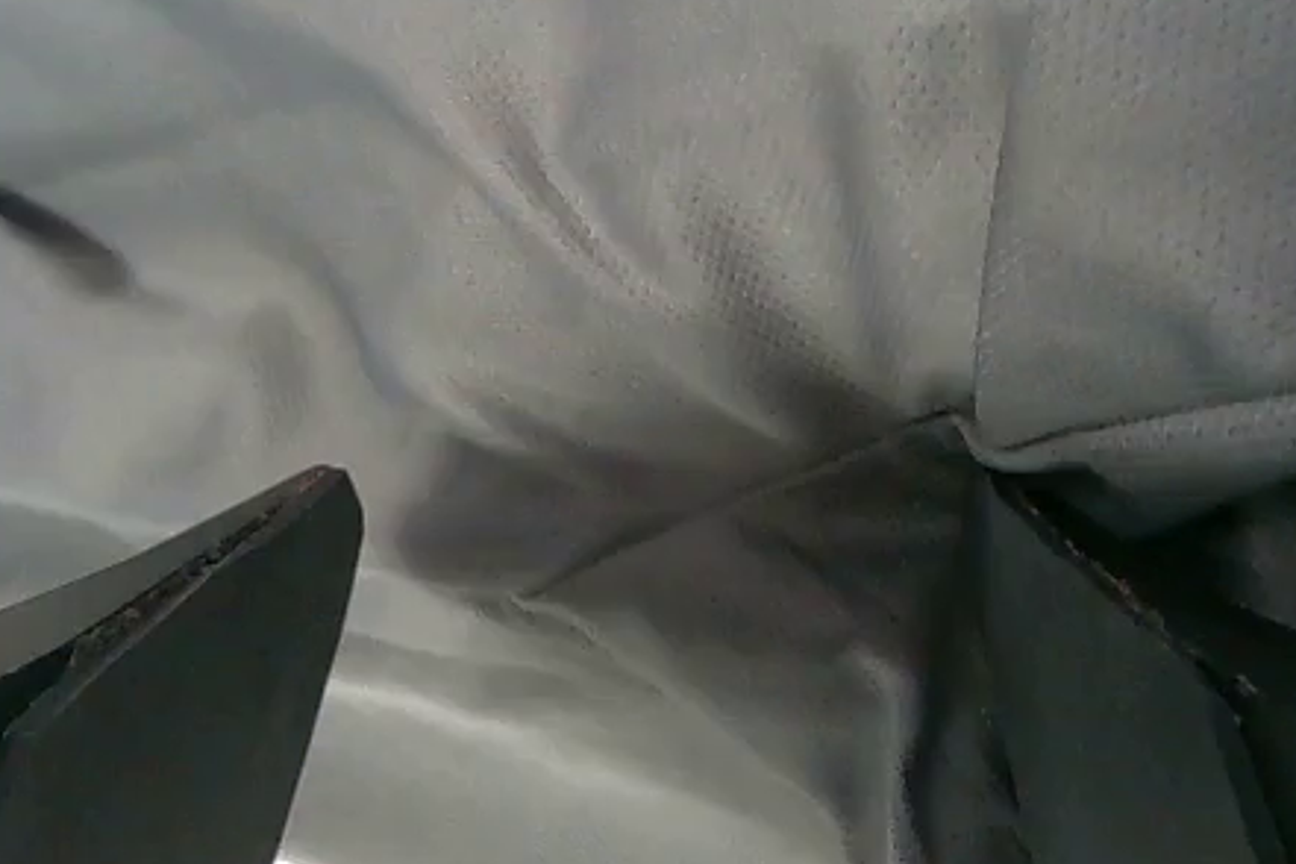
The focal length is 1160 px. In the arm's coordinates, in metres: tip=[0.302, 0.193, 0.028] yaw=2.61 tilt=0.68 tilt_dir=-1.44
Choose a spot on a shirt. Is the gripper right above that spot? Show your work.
Shirt: at (742, 236)
Spot straight below the gripper: (704, 465)
Offset right in the image ≈ 0.008 m
Offset up in the image ≈ 0.035 m
Image right, in the arm's axes = (cos(yaw), sin(yaw)) = (cos(2.61), sin(2.61)) = (-0.862, 0.507)
Image up, in the arm's axes = (-sin(yaw), cos(yaw)) = (-0.507, -0.862)
Move = offset right × image right + offset up × image up = 0.008 × (-0.862, 0.507) + 0.035 × (-0.507, -0.862) = (-0.025, -0.026) m
Target = tip + move = (0.302, 0.193) + (-0.025, -0.026) = (0.277, 0.167) m
Length of the move = √((-0.025)² + (-0.026)²) = 0.036 m
Lined up (within 0.02 m)? 0.036 ≥ 0.02, so no
